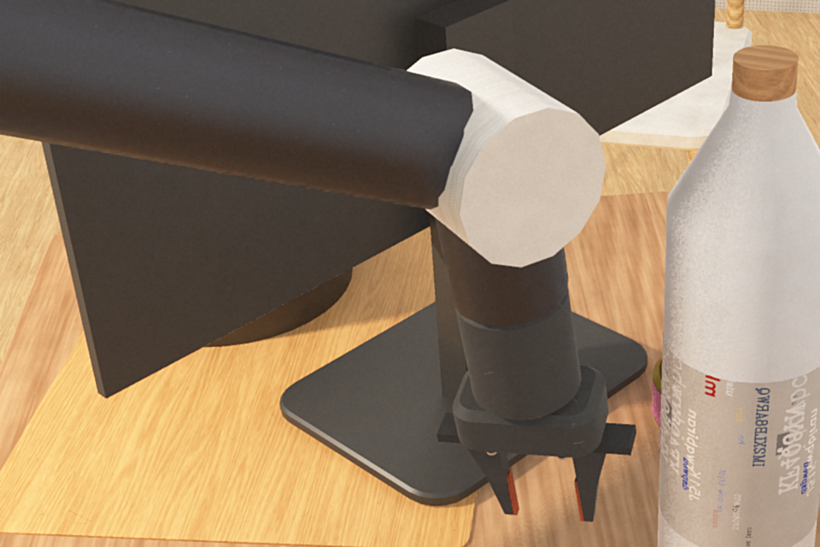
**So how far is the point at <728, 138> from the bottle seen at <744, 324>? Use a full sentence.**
The Euclidean distance from the point at <728, 138> to the bottle seen at <744, 324> measures 9.1 cm.

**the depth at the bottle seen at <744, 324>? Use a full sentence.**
Measured from the camera, the bottle seen at <744, 324> is 69.7 cm away.

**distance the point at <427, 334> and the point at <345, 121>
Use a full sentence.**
From the point at <427, 334> to the point at <345, 121> it is 51.7 cm.

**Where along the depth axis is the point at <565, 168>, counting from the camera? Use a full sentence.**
The estimated depth of the point at <565, 168> from the camera is 56.6 cm.

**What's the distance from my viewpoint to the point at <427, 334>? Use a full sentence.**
From the look of it, the point at <427, 334> is 103.0 cm from the camera.

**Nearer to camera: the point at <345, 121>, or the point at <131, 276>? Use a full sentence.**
Comparing the point at <345, 121> with the point at <131, 276>, the nearer to the camera is the point at <345, 121>.

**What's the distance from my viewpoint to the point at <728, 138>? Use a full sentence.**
Looking through the camera, the point at <728, 138> is about 67.9 cm away.

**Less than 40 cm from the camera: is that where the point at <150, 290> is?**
Nope

